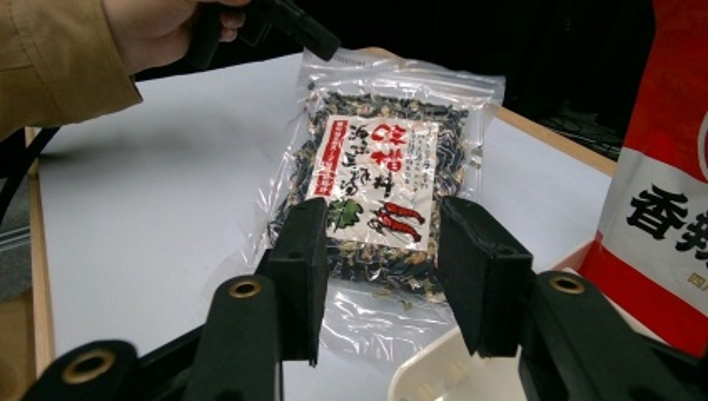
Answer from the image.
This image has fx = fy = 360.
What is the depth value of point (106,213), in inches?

12.7 inches

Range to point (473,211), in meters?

0.094 meters

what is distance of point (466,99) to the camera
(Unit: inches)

13.2 inches

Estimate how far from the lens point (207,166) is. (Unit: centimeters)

38.0 centimeters

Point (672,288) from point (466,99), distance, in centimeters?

21.0 centimeters

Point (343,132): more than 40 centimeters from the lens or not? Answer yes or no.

no

